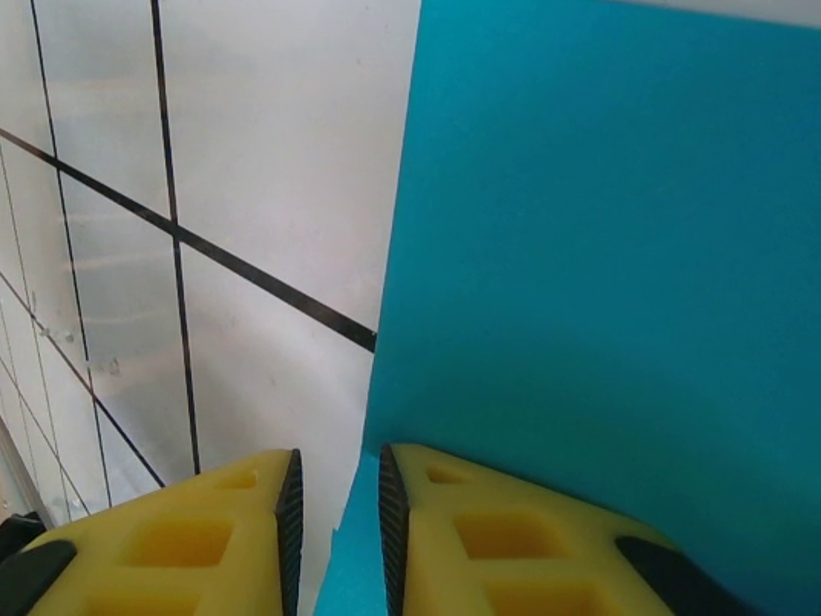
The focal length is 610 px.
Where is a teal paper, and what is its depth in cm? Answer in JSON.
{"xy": [601, 324], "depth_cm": 6.3}
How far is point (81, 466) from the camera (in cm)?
31.5
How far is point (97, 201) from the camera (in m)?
0.196
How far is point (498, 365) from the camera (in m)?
0.074
